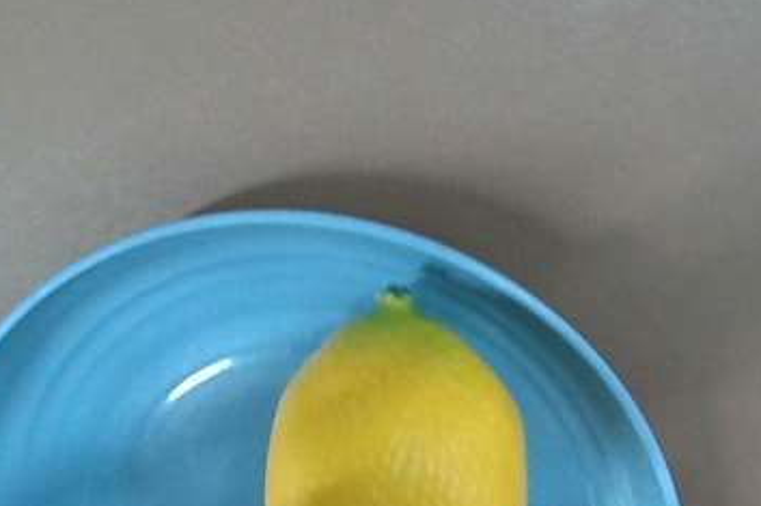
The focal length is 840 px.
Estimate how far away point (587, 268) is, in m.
0.22
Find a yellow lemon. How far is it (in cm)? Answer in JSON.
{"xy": [399, 496], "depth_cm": 17.5}
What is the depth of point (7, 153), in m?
0.22
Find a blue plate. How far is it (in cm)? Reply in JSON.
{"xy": [48, 440], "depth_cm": 22.8}
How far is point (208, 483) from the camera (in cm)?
23.9
